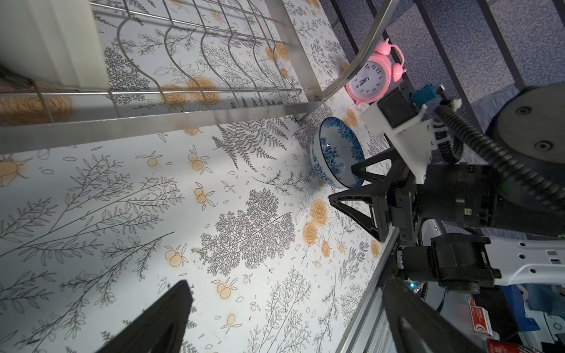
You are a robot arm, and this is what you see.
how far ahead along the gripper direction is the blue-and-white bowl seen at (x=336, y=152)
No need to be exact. Approximately 29 cm.
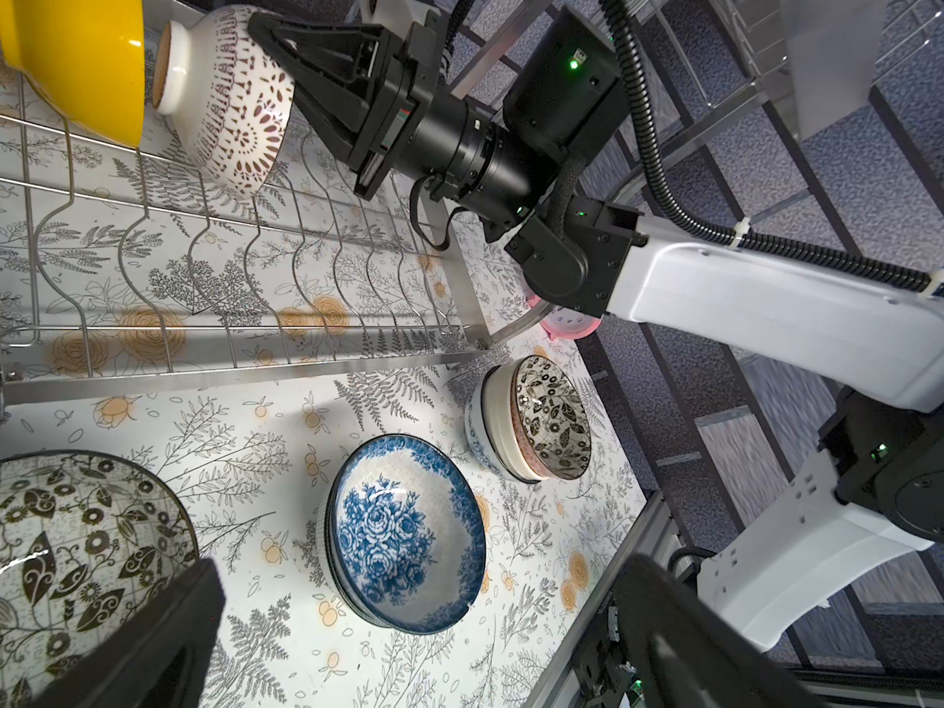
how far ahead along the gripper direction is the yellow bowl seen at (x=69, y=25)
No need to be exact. Approximately 19 cm.
